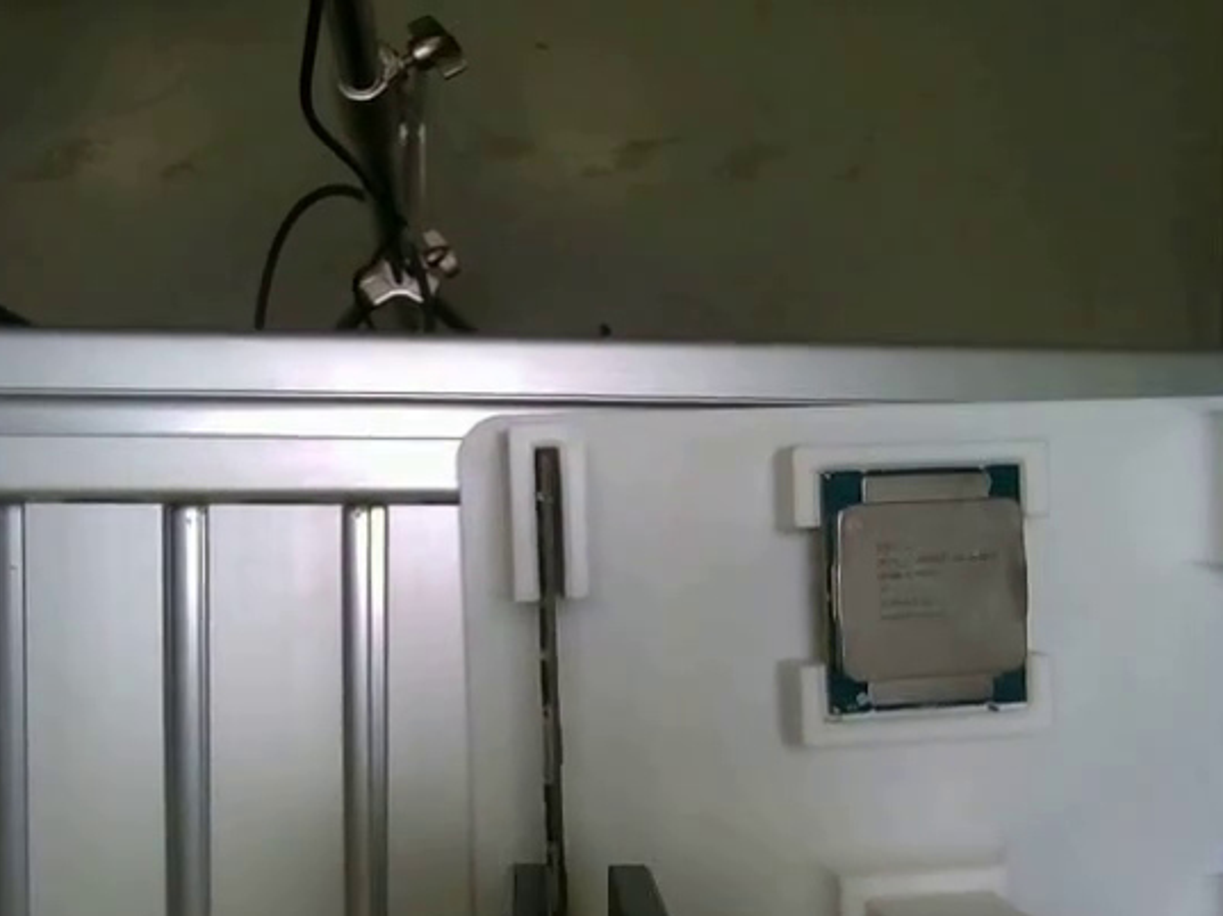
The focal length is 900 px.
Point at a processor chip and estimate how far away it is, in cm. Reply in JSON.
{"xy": [923, 545], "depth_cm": 18.8}
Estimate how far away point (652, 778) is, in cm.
19.8
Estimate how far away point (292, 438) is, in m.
0.20
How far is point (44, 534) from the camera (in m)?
0.19
